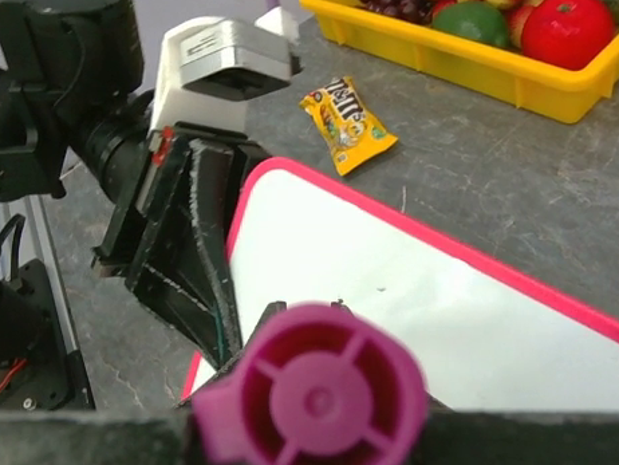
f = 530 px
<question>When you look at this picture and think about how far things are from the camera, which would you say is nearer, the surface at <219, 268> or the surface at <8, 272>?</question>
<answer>The surface at <219, 268></answer>
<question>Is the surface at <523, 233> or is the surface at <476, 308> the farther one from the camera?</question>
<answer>The surface at <523, 233></answer>
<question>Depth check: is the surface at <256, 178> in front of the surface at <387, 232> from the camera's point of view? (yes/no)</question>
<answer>No</answer>
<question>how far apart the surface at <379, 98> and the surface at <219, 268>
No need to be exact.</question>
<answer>0.36 m</answer>
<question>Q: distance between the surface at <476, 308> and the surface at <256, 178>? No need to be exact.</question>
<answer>0.13 m</answer>
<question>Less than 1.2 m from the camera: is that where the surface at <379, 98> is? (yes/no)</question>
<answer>Yes</answer>
